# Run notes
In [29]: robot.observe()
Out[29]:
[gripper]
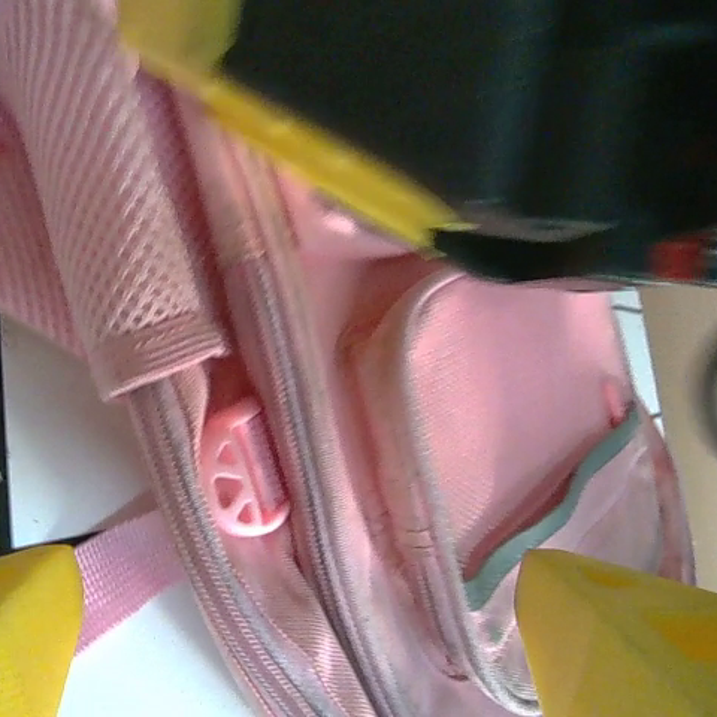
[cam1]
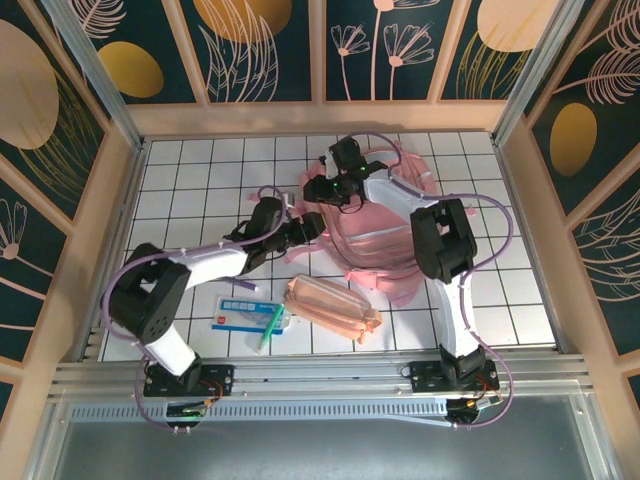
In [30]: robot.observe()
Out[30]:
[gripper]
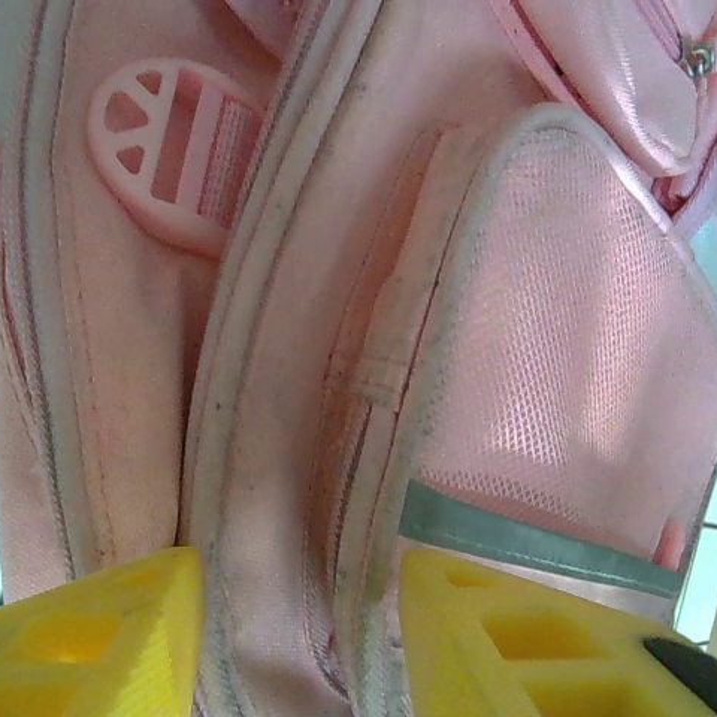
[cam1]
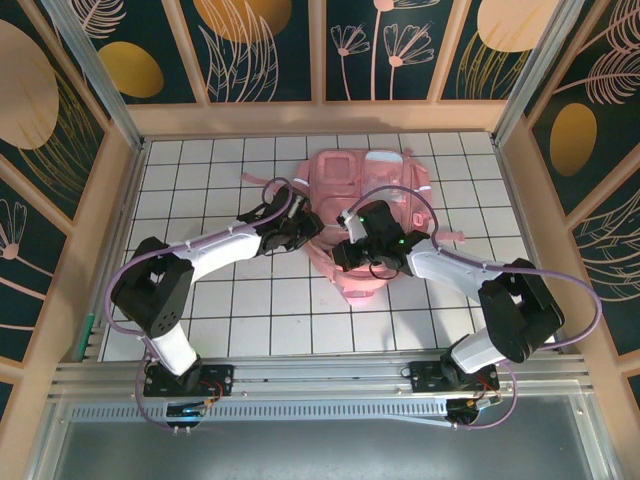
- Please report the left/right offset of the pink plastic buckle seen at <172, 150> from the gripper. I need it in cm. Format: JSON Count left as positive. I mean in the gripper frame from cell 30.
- {"left_cm": 2.1}
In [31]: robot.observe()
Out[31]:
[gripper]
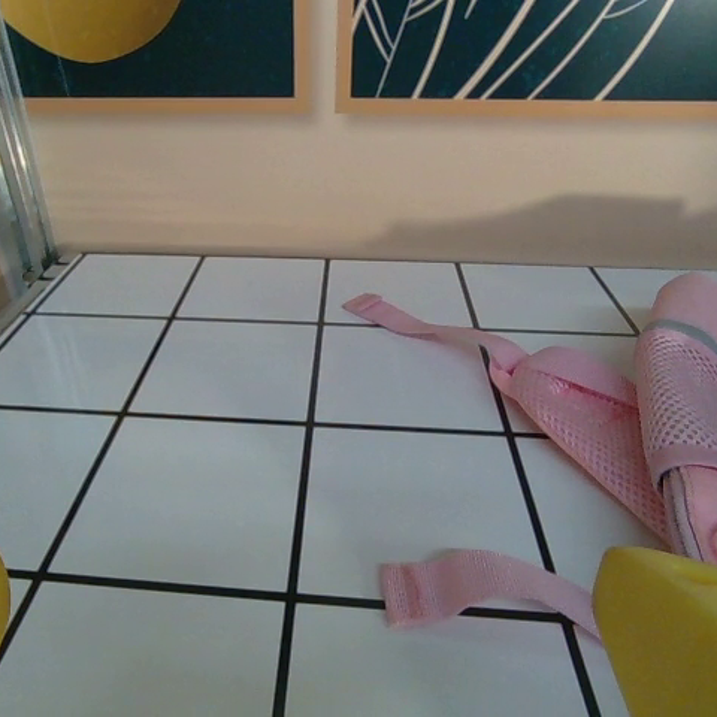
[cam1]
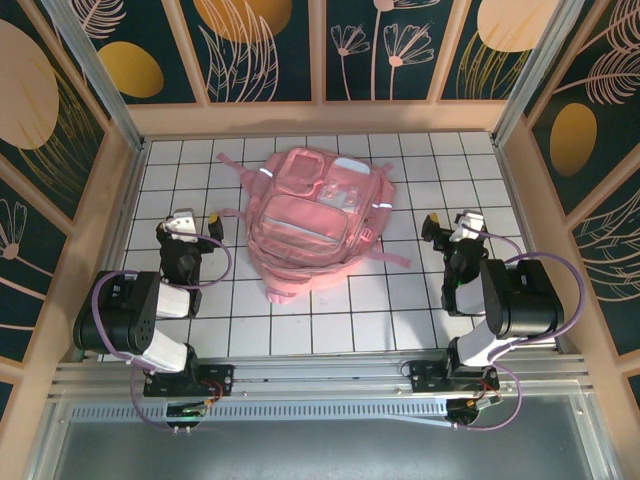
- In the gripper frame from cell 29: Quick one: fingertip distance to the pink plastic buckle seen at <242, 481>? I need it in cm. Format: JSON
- {"result_cm": 5.1}
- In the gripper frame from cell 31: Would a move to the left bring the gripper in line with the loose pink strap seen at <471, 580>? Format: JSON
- {"result": false}
